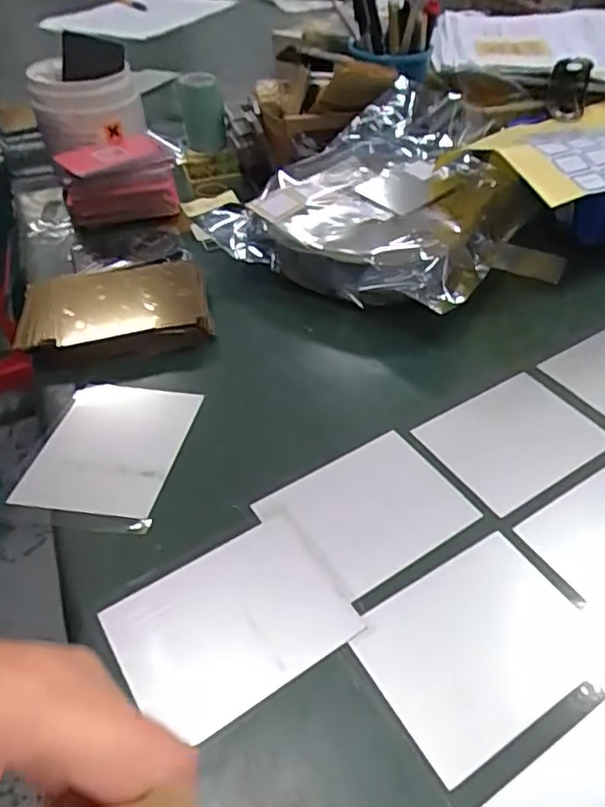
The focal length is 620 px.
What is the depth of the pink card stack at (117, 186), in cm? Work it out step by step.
Edges: (63, 189), (173, 172)
Physical span ≈ 10.5 cm
Span in the image = sqrt((173 - 63)^2 + (189 - 172)^2) = 111 px
Depth = focal length * physical span / span in the image = 620 * 10.5 / 111 = 58.6 cm
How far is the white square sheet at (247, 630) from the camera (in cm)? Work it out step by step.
Edges: (131, 692), (318, 561)
Physical span ≈ 10.7 cm
Span in the image = sqrt((318 - 131)^2 + (692 - 561)^2) = 228 px
Depth = focal length * physical span / span in the image = 620 * 10.7 / 228 = 29.1 cm
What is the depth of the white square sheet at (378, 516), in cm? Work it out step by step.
Edges: (251, 506), (479, 516)
Physical span ≈ 12.5 cm
Span in the image = sqrt((479 - 251)^2 + (516 - 506)^2) = 228 px
Depth = focal length * physical span / span in the image = 620 * 12.5 / 228 = 34.0 cm
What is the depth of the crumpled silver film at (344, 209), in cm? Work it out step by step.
Edges: (230, 257), (461, 96)
Physical span ≈ 25.3 cm
Span in the image = sqrt((461 - 230)^2 + (257 - 96)^2) = 282 px
Depth = focal length * physical span / span in the image = 620 * 25.3 / 282 = 55.6 cm
